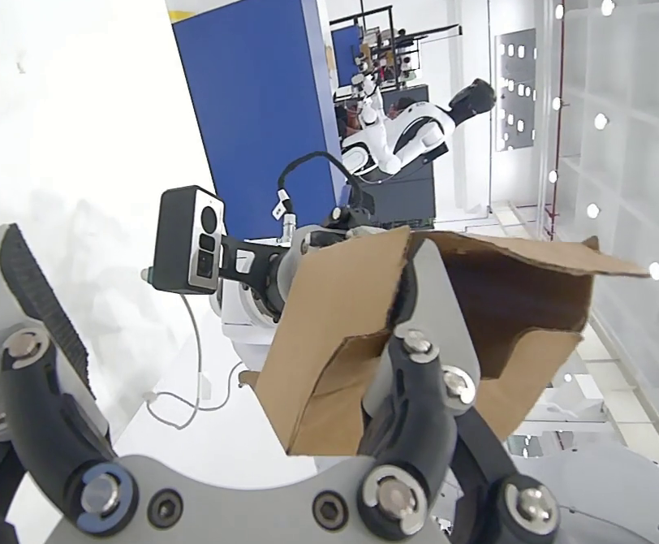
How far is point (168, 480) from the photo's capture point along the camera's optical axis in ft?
0.20

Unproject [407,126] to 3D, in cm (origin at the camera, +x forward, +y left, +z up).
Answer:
(232.8, -45.1, 84.9)

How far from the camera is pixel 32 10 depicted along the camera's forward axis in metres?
0.28

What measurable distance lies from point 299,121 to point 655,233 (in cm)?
583.4

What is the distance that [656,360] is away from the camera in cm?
545.9

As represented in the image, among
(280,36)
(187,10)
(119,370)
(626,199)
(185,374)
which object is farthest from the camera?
(626,199)

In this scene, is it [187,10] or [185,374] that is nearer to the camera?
[185,374]

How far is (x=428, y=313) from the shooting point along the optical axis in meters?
0.11

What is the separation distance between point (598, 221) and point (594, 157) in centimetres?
91.9

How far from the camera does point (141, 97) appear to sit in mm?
432

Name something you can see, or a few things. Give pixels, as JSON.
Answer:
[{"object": "carton", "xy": [342, 321]}]

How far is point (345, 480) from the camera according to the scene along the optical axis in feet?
0.22

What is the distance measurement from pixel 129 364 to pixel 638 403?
688.3 cm

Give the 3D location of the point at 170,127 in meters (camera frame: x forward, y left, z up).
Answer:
(0.494, 0.217, 0.200)

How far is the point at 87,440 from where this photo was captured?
6.7 centimetres

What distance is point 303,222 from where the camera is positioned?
1088 mm

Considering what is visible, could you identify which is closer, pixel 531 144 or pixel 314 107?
pixel 314 107

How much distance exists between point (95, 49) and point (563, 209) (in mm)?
7930
